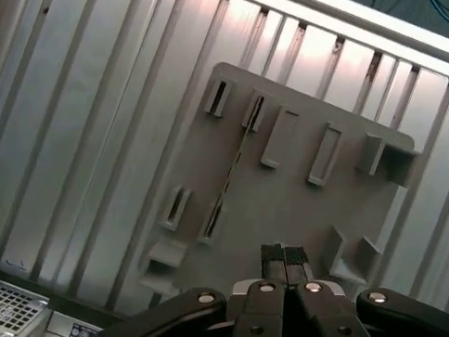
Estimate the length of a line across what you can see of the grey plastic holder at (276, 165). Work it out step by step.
Real size ≈ 20.3 cm
Edge pixels: (171, 170), (380, 253)
Size in the image = √((380 − 171)² + (253 − 170)²) = 225 px
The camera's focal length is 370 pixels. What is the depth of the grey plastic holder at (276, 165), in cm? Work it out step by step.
Depth = focal length × real size / size in the image = 370 × 20.3 / 225 = 33.4 cm
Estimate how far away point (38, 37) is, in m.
0.353
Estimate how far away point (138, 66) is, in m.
0.353
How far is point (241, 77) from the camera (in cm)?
34.8
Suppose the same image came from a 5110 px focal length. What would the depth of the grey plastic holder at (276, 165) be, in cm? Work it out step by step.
Depth = focal length × real size / size in the image = 5110 × 20.3 / 225 = 461.0 cm
